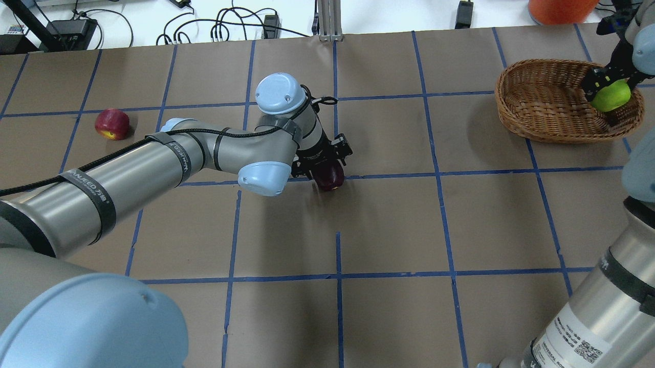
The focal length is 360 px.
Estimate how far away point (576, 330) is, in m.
0.41
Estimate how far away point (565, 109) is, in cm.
90.6
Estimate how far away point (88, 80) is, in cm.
106.4
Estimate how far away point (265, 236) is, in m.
0.83
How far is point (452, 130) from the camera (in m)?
0.92
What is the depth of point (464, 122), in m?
0.93
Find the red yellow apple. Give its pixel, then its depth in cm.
(112, 124), 91.0 cm
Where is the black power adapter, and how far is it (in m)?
(269, 32), 1.169 m
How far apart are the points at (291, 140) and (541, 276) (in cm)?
61.3
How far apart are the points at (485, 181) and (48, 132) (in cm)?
117.0
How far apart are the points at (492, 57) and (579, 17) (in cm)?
33.3
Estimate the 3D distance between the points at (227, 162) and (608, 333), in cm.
53.4
